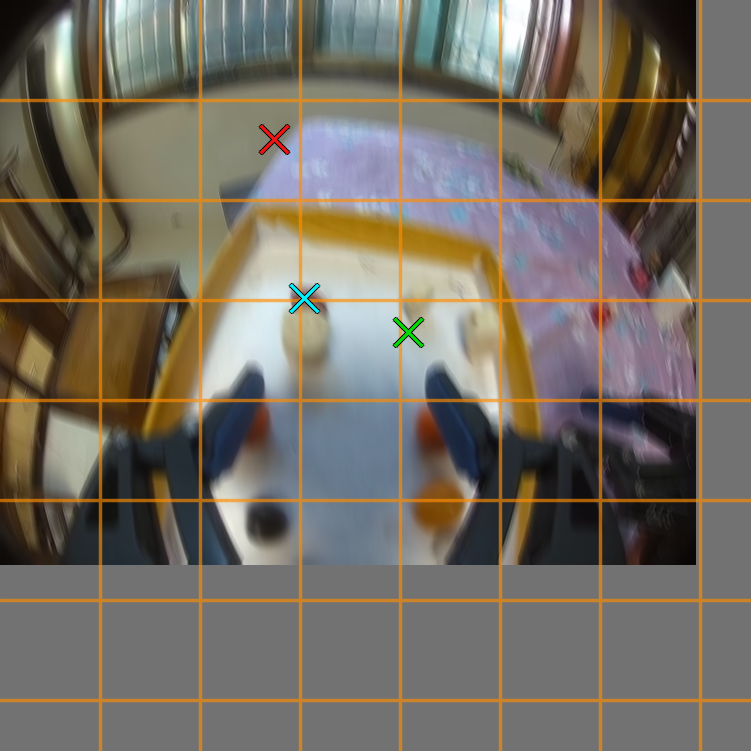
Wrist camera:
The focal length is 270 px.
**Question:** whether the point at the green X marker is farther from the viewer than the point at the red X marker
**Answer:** no

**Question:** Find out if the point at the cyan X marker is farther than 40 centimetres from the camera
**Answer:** no

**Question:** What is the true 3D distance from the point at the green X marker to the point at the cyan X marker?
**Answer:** roughly 8.5 centimetres

